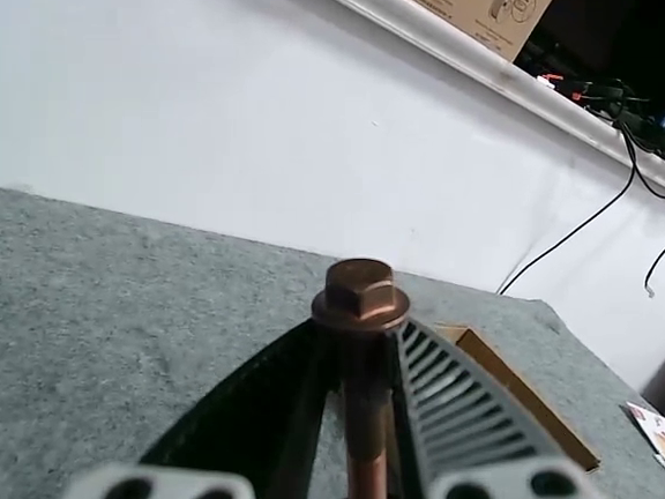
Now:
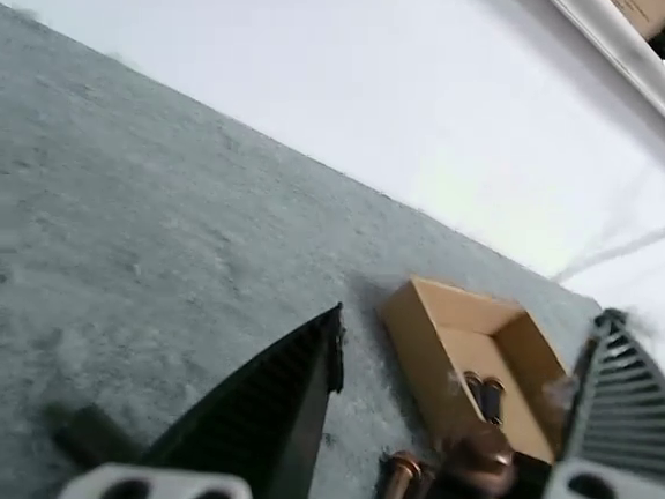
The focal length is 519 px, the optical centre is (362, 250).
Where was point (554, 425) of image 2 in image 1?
hidden
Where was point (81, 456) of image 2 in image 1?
out of view
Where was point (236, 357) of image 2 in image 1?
hidden
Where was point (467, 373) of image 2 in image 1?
hidden
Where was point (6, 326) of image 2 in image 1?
out of view
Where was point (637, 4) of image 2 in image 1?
[494, 29]
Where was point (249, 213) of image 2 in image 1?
[172, 302]
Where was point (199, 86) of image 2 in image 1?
[101, 190]
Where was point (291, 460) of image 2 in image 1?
on the gripper
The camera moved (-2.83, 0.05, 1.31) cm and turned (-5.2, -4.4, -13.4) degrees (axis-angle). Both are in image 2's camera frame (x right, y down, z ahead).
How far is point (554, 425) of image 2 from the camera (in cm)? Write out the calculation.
In image 1: hidden, so can't triangulate
Depth by eye: about 41.7 cm
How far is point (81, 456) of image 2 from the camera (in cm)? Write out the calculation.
In image 1: out of view, so can't triangulate
Depth by eye: about 19.3 cm
